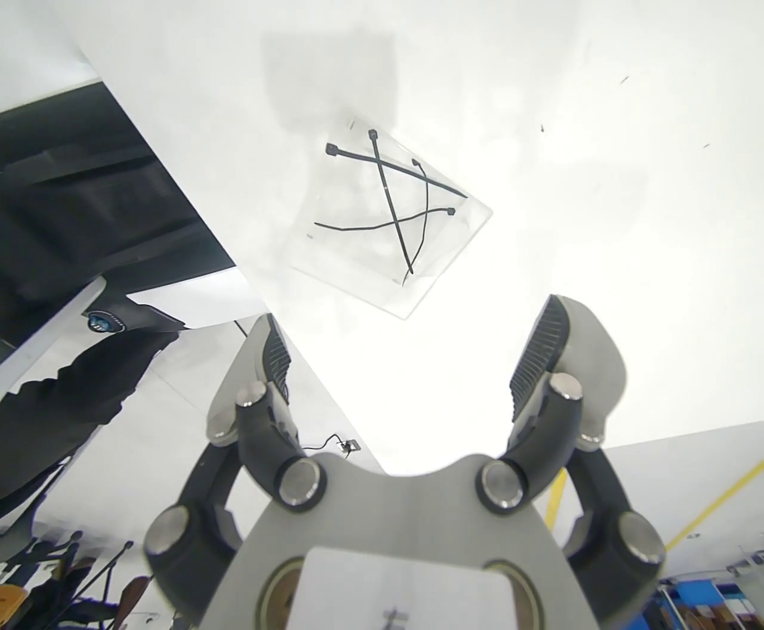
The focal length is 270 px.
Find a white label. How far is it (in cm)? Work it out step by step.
Pixel: (346, 589)
Endpoints: (298, 588), (511, 588)
Apparent size = 511 − 298 = 213 px
Actual size ≈ 3.4 cm
Depth = focal length × actual size ÷ apparent size = 270 × 3.4 ÷ 213 = 4.3 cm
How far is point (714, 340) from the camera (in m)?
0.27
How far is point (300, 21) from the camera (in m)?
0.13
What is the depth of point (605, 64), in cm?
14.6
